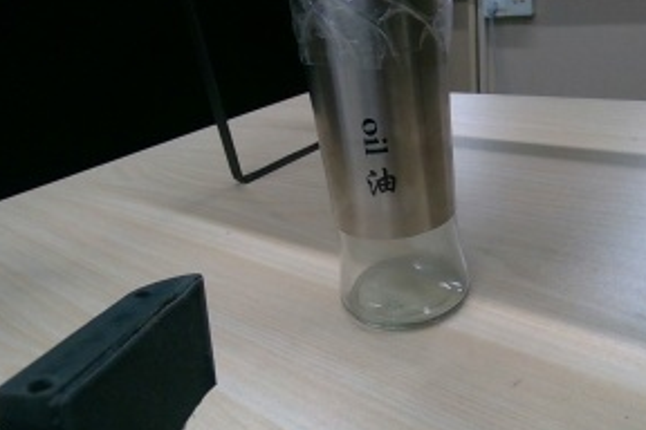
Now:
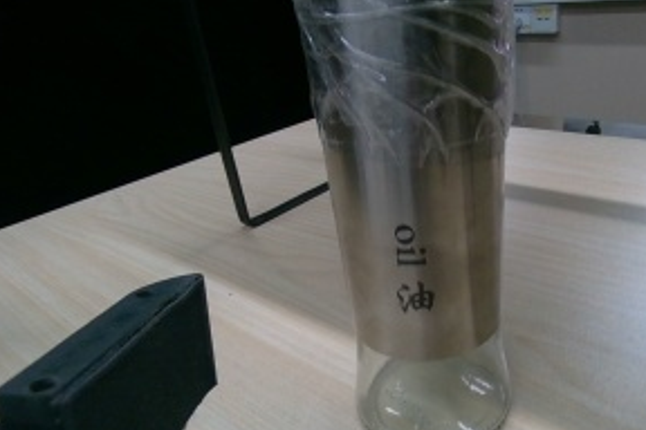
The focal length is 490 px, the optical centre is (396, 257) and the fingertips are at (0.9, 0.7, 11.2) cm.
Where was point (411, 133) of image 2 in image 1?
[370, 41]
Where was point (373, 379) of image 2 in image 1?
[355, 280]
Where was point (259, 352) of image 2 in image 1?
[256, 271]
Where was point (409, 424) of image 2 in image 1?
[386, 308]
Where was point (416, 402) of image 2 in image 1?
[391, 293]
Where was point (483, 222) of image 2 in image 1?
[432, 118]
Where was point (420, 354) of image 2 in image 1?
[389, 233]
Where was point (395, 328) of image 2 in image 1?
[368, 211]
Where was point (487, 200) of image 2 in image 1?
[434, 99]
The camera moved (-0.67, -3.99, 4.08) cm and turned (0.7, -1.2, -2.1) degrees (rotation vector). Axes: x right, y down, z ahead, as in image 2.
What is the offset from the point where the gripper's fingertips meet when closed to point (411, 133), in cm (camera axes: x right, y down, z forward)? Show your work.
Match in image 1: (370, 41)
Lens distortion: small
Corrected for the turn = (370, 41) rotated by (-0.7, 1.2, 2.1) degrees = (388, 48)
Shift in y = 48 - 133 = -85 px
Pixels from centre = 48 - 257 = -209 px
Depth = (focal length × move down - pixels from centre × move ahead) / shift = (490 × (-3.99) - (-209) × 4.08) / (-85) = (-1955.1 - (-852.72)) / (-85) = -1102.38 / (-85) = 13.0 cm
Right of the camera = (x - centre x) × depth / focal length = (411 - 396) × 13.0 / 490 = 0.4 cm
Down from the camera = (y - centre y) × depth / focal length = (133 - 257) × 13.0 / 490 = -3.3 cm
From the fingertips = (right, down, depth) - fingertips = (0.4, -3.3, 13.0) - (0.9, 0.7, 11.2) = (-0.5, -4.0, 1.8) cm
Between the fingers? no
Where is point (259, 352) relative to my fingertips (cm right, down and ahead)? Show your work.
Match in image 1: (256, 271)
Lens distortion: small
Corrected for the turn = (256, 271) rotated by (-0.7, 1.2, 2.1) degrees = (266, 272)
Shift in y = 272 - 352 = -80 px
Pixels from centre = 272 - 257 = 15 px
Depth = (focal length × move down - pixels from centre × move ahead) / shift = (490 × (-3.99) - 15 × 4.08) / (-80) = (-1955.1 - 61.2) / (-80) = -2016.3 / (-80) = 25.2 cm
Right of the camera = (x - centre x) × depth / focal length = (259 - 396) × 25.2 / 490 = -7.0 cm
Down from the camera = (y - centre y) × depth / focal length = (352 - 257) × 25.2 / 490 = 4.9 cm
From the fingertips = (right, down, depth) - fingertips = (-7.0, 4.9, 25.2) - (0.9, 0.7, 11.2) = (-7.9, 4.2, 14.0) cm
Between the fingers? no
